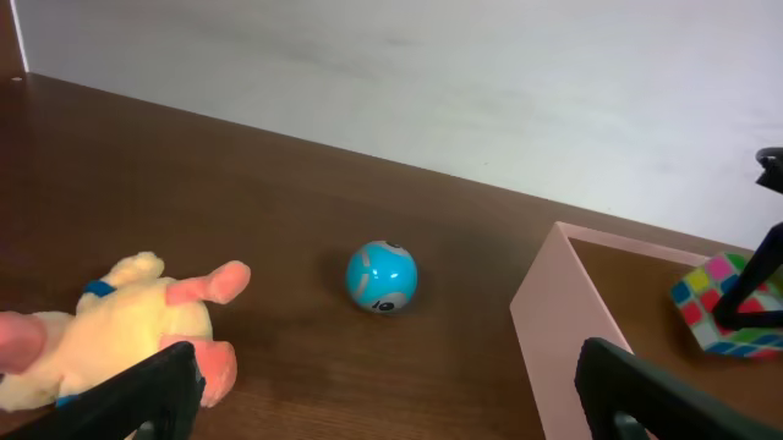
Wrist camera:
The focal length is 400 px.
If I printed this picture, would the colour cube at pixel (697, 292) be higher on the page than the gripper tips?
yes
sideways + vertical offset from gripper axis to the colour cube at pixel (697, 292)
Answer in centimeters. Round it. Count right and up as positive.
24, -12
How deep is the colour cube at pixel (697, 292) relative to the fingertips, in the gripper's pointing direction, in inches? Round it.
7
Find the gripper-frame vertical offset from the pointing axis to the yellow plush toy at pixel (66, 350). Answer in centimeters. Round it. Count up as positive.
-9
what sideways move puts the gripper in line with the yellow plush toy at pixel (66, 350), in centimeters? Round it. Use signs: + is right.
-18
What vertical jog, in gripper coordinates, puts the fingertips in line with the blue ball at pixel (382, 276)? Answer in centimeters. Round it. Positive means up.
-10
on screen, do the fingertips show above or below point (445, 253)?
below
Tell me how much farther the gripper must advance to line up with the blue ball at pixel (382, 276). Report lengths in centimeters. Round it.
19
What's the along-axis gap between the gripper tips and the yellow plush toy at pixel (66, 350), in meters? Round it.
0.09
